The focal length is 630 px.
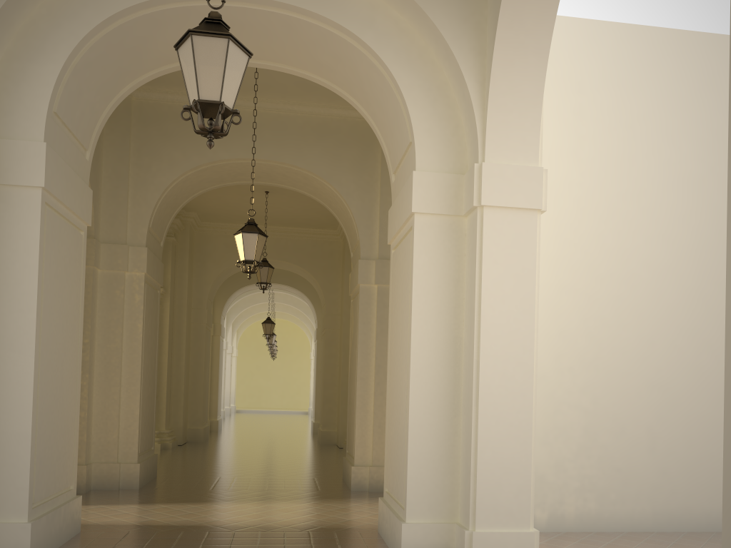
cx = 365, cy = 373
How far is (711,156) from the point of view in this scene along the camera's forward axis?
839 centimetres

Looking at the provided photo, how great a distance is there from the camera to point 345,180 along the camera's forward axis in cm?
1085

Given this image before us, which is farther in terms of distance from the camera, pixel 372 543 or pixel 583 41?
pixel 583 41

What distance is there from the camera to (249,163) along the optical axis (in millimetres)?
10897

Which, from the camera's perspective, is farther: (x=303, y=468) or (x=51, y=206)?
(x=303, y=468)

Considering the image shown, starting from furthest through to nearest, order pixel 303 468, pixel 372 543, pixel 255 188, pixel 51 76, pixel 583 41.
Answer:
pixel 255 188
pixel 303 468
pixel 583 41
pixel 372 543
pixel 51 76

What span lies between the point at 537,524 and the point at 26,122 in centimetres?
719

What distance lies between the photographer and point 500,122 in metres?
6.09

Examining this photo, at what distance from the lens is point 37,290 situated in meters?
5.89

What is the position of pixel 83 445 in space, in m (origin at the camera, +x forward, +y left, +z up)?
(9.81, 4.42, -1.13)

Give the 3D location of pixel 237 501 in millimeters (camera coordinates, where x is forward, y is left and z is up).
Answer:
(9409, 1929, -1932)

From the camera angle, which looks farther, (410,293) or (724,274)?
(724,274)

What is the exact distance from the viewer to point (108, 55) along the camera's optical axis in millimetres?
6518

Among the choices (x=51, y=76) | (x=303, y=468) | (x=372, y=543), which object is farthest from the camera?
(x=303, y=468)

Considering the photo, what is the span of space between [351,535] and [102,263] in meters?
6.16

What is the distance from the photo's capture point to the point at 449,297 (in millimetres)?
6427

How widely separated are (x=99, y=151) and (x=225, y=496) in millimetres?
5872

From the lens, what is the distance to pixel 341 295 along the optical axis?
19.2 metres

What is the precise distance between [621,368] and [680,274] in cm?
151

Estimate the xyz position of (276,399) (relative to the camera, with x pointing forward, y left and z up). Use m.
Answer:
(45.41, 6.46, -1.91)

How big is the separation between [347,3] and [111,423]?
281 inches

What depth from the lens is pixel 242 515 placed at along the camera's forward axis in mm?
8439

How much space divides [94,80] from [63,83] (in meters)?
0.56
